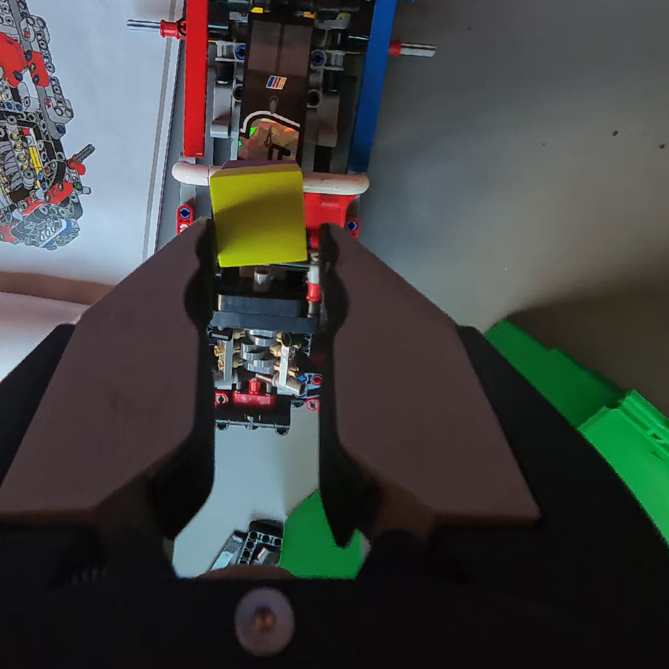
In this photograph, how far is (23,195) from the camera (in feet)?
0.74

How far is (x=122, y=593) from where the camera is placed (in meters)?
0.05

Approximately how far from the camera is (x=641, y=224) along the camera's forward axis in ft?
0.91

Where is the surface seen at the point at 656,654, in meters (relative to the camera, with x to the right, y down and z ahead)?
(0.032, 0.032, 0.061)

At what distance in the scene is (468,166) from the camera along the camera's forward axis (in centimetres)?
25.5

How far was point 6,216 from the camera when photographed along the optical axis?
23.0 cm

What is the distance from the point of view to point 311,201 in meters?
0.21

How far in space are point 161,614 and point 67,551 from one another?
1.6 cm

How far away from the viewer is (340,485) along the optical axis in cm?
7.7

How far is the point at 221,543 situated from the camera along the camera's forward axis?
0.34 m

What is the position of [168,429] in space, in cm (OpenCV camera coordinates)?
(-2.5, 1.4, 7.3)

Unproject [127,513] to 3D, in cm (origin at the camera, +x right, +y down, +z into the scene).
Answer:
(-2.8, 2.3, 6.5)

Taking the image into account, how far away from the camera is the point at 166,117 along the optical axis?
0.22m
